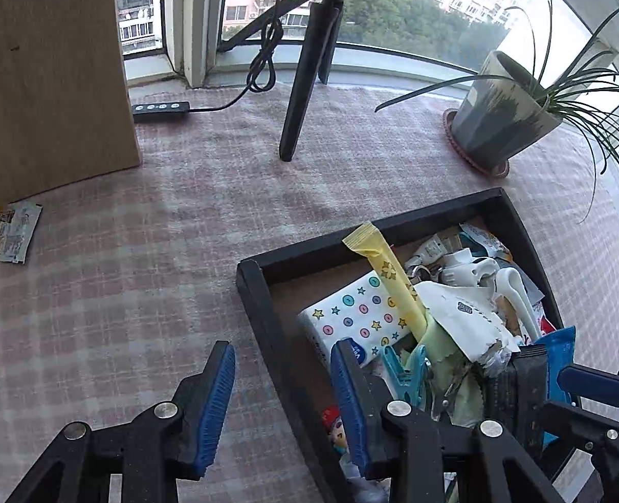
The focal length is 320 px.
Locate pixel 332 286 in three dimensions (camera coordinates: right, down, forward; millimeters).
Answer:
(19, 28, 257)

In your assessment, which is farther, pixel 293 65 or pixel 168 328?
pixel 293 65

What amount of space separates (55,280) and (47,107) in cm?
14.3

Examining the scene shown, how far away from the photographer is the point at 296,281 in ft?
0.82

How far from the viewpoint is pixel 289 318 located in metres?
0.24

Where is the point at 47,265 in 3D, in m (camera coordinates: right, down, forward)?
(-0.220, 0.009, 0.196)

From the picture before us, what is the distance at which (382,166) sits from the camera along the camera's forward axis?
0.33m

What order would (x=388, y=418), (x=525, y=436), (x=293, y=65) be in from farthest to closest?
(x=293, y=65) → (x=525, y=436) → (x=388, y=418)

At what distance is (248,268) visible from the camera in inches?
7.81

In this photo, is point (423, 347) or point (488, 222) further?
point (488, 222)

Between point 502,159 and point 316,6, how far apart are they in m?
0.31

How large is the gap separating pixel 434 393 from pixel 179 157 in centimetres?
28.9

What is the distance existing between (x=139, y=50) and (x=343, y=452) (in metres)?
0.45

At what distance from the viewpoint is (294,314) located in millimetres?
239

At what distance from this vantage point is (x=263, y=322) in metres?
0.19

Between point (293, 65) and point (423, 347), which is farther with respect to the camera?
point (293, 65)

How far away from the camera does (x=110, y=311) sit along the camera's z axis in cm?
20.2

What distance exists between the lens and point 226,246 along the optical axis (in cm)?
24.9

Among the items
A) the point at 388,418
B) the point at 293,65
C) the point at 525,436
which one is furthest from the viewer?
the point at 293,65

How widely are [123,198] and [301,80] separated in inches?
7.43

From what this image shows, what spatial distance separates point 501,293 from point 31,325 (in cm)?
40.0

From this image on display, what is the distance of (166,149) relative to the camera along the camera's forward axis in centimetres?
27.0

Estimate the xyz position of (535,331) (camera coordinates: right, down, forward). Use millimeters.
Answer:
(212, 70, 228)
